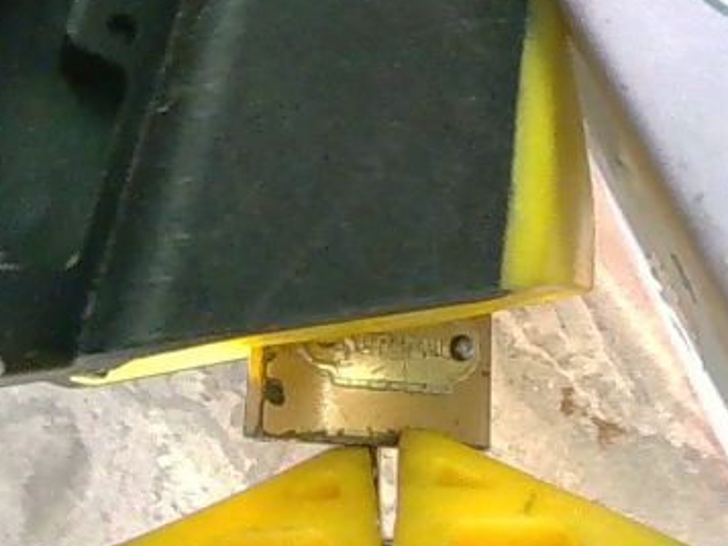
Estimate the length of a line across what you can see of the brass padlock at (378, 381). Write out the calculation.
Physical span ≈ 3.0 cm
Edge pixels: (247, 381), (490, 381)
Span in pixels = 490 - 247 = 243 px
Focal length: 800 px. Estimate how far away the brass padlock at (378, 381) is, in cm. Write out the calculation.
Distance = focal length * physical span / span in pixels = 800 * 3.0 / 243 = 9.9 cm
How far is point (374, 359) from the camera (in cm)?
9.2
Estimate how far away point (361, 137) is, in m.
0.070
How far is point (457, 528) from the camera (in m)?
0.071
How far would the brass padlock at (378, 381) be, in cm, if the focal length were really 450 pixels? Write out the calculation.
Distance = focal length * physical span / span in pixels = 450 * 3.0 / 243 = 5.6 cm
